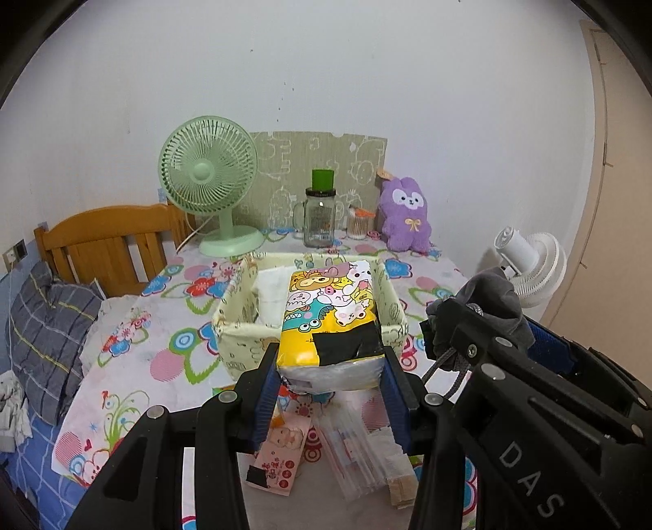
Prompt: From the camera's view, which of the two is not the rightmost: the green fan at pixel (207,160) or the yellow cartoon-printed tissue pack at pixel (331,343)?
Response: The green fan

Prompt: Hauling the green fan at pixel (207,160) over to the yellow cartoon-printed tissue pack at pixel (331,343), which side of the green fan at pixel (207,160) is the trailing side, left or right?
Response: Left

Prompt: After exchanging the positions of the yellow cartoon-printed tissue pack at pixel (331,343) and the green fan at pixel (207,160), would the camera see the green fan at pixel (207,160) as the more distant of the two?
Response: No

